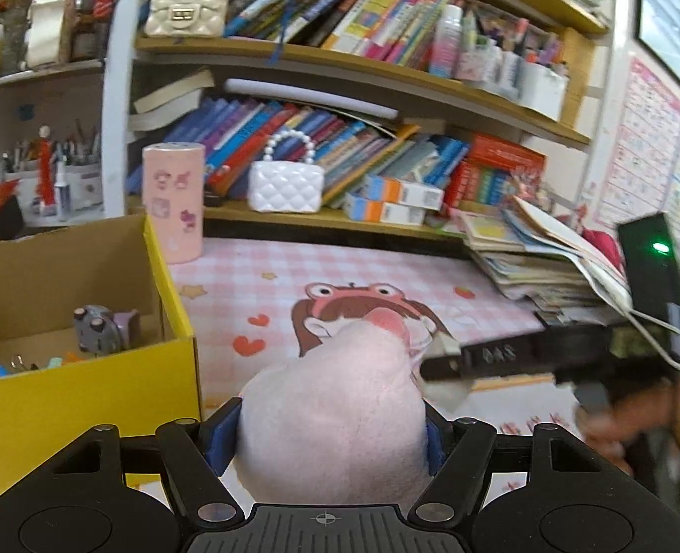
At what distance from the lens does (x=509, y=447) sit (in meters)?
0.081

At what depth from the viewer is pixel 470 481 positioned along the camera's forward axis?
2.58 inches

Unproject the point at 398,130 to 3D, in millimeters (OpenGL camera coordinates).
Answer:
(115, 289, -691)

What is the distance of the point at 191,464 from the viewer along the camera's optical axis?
7.0 centimetres

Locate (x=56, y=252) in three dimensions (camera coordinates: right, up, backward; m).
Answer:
(-0.266, 0.030, -0.277)

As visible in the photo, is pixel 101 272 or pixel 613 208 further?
pixel 613 208

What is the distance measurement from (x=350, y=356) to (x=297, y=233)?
0.564 metres

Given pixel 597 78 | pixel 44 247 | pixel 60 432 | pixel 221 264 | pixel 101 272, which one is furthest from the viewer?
pixel 597 78

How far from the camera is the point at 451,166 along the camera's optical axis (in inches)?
27.96

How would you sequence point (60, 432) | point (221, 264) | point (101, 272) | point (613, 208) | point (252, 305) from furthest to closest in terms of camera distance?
1. point (613, 208)
2. point (221, 264)
3. point (252, 305)
4. point (101, 272)
5. point (60, 432)

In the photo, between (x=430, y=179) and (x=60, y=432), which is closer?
(x=60, y=432)

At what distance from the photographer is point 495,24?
0.510 m

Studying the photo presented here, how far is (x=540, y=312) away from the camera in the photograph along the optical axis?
1.809 feet

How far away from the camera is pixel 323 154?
2.113ft

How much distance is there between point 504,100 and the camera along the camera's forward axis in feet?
1.923

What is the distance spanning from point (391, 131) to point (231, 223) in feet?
1.149

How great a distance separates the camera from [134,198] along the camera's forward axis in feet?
1.880

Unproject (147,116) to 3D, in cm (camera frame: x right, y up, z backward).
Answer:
(-30.9, 27.0, -51.1)

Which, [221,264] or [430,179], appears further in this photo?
[430,179]

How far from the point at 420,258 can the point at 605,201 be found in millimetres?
968

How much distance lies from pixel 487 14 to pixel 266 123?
47.7 cm

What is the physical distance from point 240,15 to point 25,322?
1.757 feet

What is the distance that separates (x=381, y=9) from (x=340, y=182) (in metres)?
0.344
